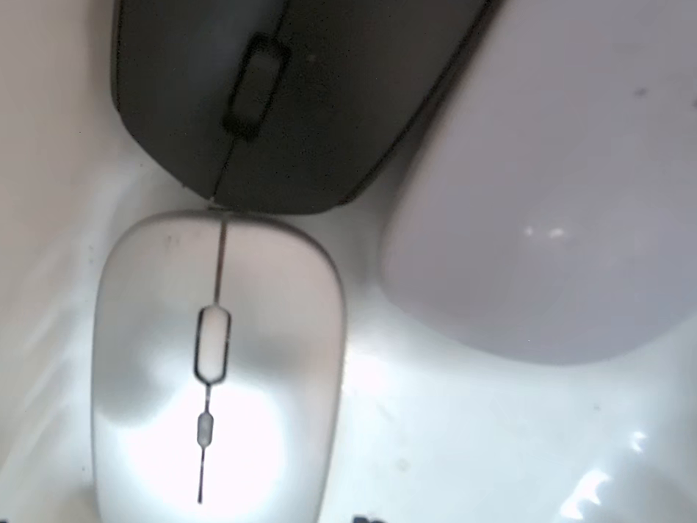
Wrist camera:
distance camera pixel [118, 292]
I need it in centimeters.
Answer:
~10 cm
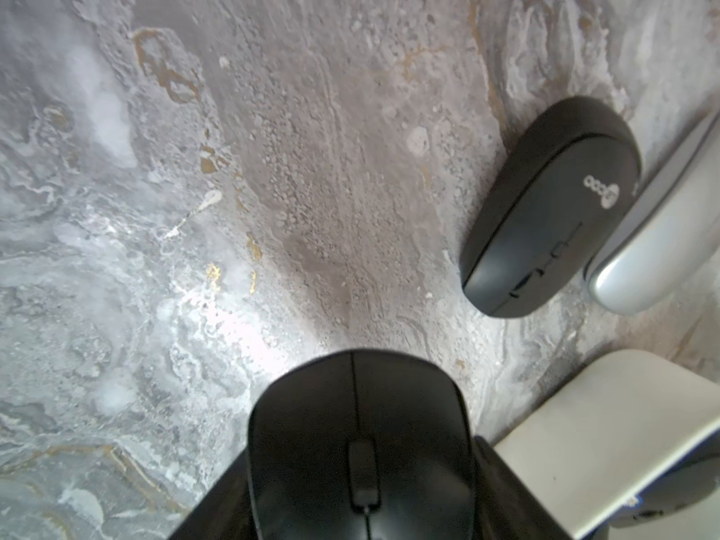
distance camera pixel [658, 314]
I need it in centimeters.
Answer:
~20 cm
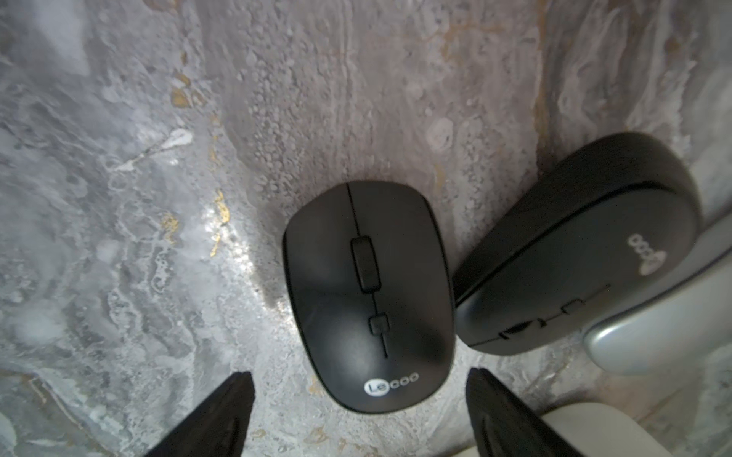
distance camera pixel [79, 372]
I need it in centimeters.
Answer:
~11 cm
